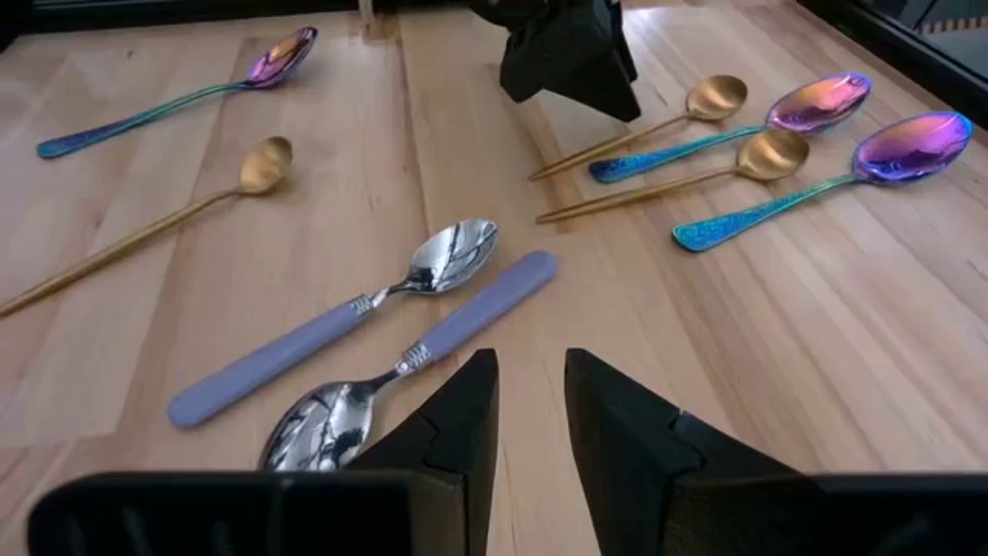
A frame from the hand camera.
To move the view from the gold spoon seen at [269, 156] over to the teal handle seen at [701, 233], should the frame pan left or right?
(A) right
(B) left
(A)
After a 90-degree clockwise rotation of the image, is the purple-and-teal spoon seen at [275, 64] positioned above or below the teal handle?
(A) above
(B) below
(A)
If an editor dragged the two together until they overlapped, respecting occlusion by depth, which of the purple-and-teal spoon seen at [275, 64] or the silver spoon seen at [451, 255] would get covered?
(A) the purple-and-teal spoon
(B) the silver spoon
(A)
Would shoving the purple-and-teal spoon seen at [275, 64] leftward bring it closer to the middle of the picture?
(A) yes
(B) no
(B)
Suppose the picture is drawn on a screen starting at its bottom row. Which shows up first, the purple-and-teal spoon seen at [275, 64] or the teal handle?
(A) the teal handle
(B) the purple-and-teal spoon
(A)
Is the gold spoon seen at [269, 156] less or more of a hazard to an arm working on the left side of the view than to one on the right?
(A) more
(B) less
(A)
